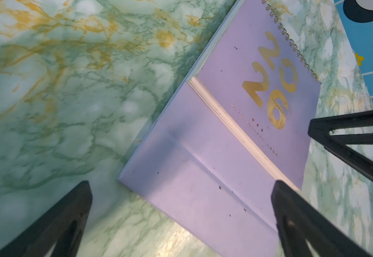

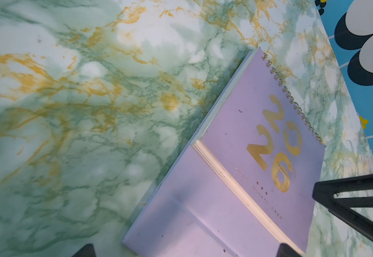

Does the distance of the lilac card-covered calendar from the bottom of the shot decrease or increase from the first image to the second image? decrease
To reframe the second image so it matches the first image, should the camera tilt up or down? down
